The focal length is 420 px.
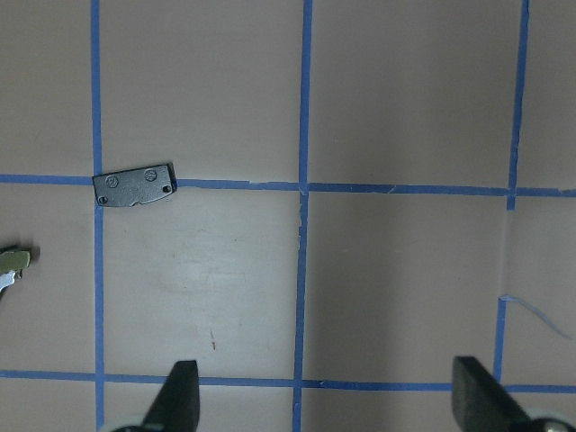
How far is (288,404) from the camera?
20.08 inches

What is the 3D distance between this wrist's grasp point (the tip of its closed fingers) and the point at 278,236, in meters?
0.334

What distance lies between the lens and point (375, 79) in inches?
18.71

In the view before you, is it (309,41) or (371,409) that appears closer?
(309,41)

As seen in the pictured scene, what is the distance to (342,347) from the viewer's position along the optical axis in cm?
50.3

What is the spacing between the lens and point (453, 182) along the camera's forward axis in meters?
0.485

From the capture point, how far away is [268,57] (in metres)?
0.473

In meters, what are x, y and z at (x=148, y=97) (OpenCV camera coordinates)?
(-0.162, -0.137, 0.478)

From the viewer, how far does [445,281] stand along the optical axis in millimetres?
496

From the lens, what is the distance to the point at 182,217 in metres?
0.490

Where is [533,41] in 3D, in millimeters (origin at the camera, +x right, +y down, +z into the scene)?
(275, -199, 470)

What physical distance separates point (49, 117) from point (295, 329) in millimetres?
379

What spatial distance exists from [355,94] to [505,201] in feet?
0.701

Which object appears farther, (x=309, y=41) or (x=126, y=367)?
(x=126, y=367)

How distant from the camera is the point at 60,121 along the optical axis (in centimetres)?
48.1

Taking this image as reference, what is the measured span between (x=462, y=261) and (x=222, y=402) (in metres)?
0.335

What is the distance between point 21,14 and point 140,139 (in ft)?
0.635

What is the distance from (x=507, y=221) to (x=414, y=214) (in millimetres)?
109

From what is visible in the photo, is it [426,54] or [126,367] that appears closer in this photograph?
[426,54]

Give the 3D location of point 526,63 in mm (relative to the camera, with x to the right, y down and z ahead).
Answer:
(268, -175, 473)

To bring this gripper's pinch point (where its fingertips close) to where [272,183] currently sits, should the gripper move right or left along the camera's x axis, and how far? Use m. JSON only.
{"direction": "left", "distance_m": 0.034}

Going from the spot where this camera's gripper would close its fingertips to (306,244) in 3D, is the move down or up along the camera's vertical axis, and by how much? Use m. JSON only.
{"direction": "up", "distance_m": 0.026}

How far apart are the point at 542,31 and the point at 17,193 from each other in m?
0.632

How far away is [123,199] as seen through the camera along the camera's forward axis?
480mm

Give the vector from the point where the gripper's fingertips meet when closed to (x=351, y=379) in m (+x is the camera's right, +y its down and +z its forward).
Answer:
(0.062, 0.139, 0.347)
